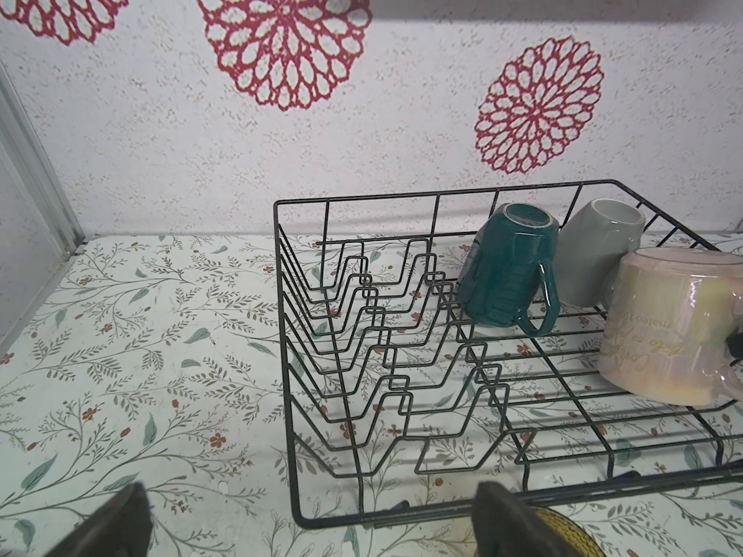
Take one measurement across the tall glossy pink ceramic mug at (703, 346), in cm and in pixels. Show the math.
True span ≈ 12.9 cm
Edges: (700, 406), (708, 250)
Span in pixels = sqrt((708 - 700)^2 + (406 - 250)^2) = 156 px
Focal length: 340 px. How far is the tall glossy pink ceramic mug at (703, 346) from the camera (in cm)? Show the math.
Distance = focal length * true span / span in pixels = 340 * 12.9 / 156 = 28.1 cm
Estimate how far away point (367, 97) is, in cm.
46.3
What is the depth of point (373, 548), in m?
0.27
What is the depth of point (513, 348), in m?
0.40
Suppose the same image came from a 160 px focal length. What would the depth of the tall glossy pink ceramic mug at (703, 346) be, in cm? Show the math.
Distance = focal length * true span / span in pixels = 160 * 12.9 / 156 = 13.2 cm
